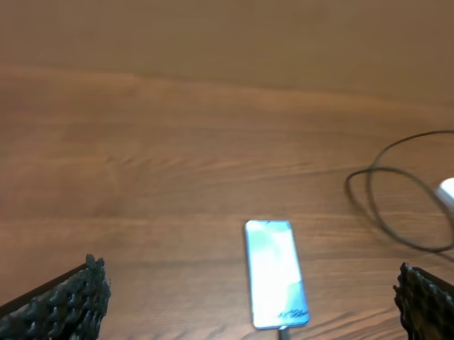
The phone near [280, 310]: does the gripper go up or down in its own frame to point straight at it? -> Down
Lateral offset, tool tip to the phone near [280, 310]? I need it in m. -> Right 0.034 m
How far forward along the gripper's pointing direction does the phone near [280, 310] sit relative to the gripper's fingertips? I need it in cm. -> Approx. 21.5 cm
